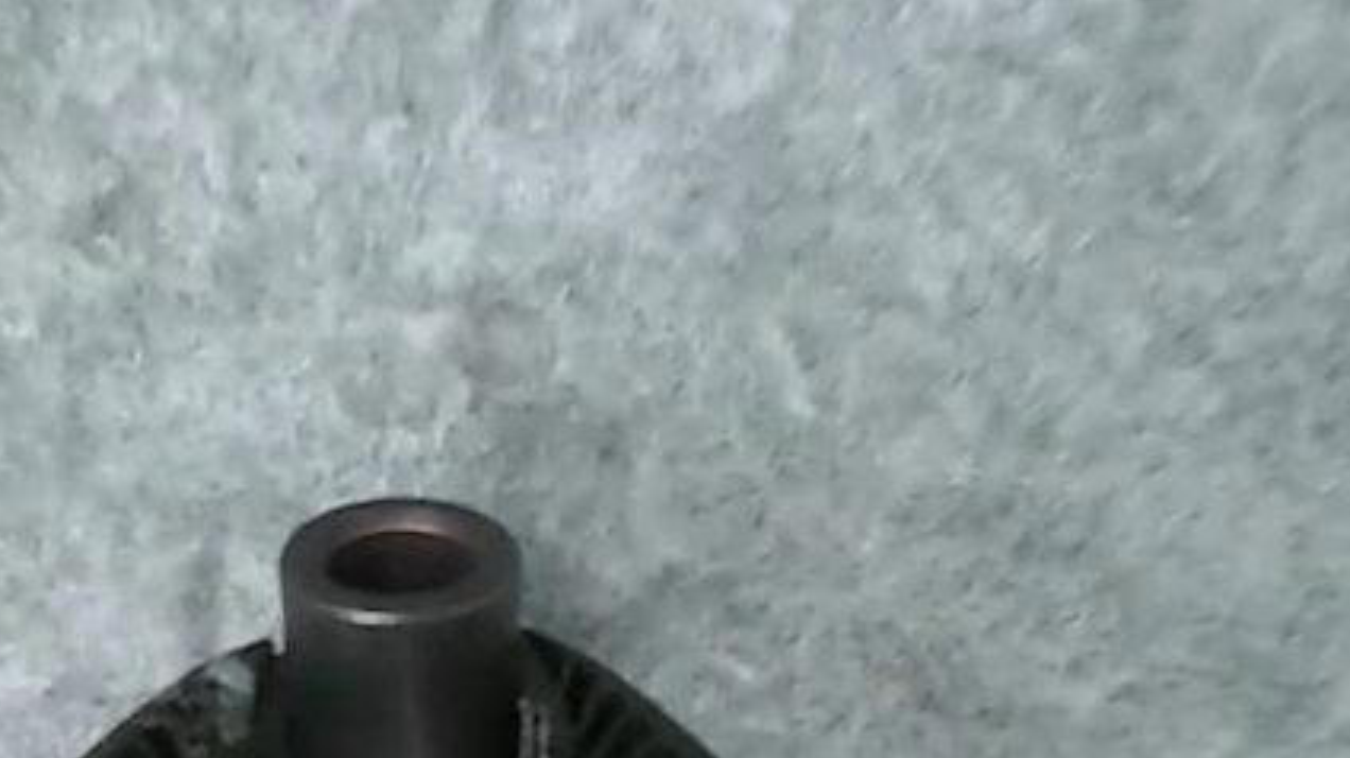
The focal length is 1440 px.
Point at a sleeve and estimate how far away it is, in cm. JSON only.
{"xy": [405, 651], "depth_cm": 11.2}
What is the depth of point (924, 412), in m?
0.135
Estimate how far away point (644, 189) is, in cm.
12.8
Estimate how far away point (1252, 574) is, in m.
0.141
